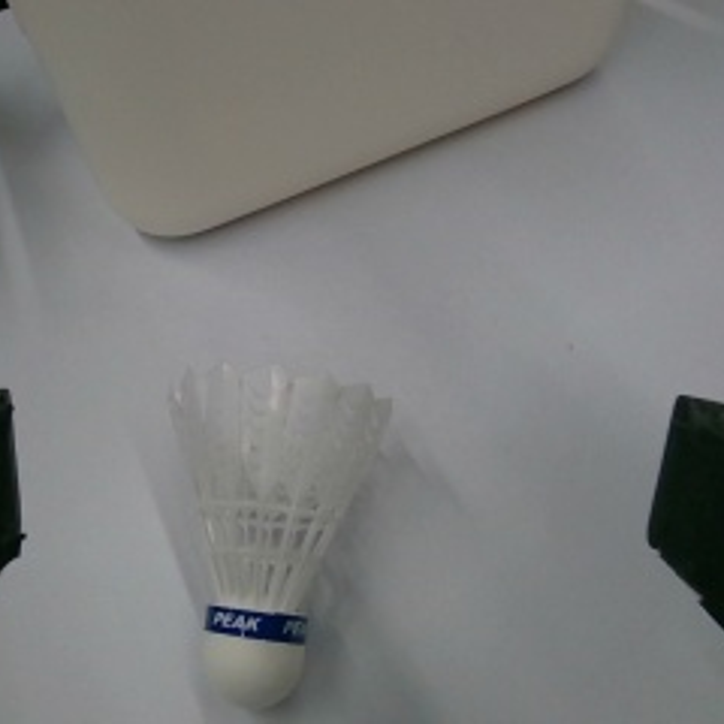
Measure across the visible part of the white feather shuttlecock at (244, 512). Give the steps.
Real span ≈ 6.7 cm
Edges: (204, 631), (292, 374)
Span in the image = √((292 - 204)² + (631 - 374)²) = 272 px
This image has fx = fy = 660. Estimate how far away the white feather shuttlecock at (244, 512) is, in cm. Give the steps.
Distance = focal length · real span / span in the image = 660 · 6.7 / 272 = 16.3 cm
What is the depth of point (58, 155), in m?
0.33
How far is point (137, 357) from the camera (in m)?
0.24
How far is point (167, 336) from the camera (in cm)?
24.8
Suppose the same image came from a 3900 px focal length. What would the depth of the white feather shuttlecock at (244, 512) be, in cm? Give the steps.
Distance = focal length · real span / span in the image = 3900 · 6.7 / 272 = 96.1 cm
